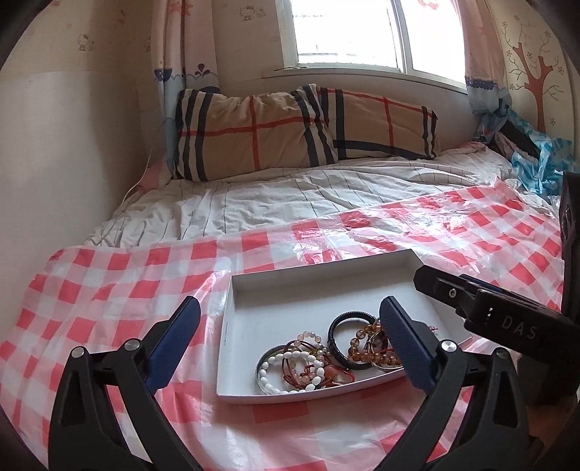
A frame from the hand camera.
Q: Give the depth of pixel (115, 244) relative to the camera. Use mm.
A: 466 millimeters.
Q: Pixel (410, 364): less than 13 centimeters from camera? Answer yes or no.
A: yes
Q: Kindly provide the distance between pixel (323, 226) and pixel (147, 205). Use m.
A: Approximately 0.624 meters.
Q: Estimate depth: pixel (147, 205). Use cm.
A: Its depth is about 68.6 centimeters.
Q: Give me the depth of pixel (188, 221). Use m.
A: It's about 0.569 meters away.
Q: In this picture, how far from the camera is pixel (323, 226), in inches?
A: Around 19.4 inches.
